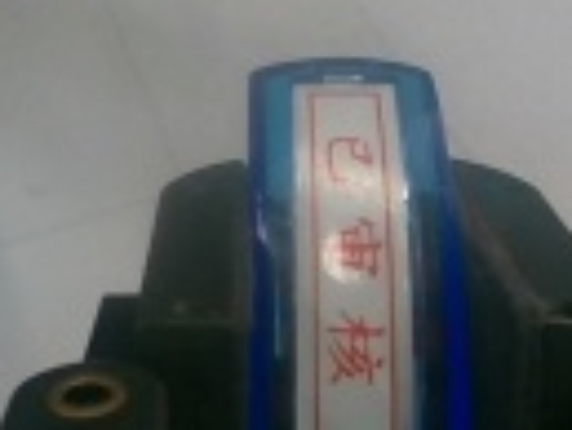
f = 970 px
Checking the surface at (68,250) against the surface at (281,299), the one with less depth is the surface at (281,299).
Checking the surface at (206,50) against the surface at (405,294), the one with less depth is the surface at (405,294).
The surface at (161,144) has a depth from the camera of 0.341 m.
In the real scene, the surface at (161,144) and the surface at (286,19) are separated by 0.079 m, point to point.
The camera depth at the surface at (139,42) is 0.379 m.
Relative to the camera, the surface at (286,19) sits at a depth of 0.381 m.
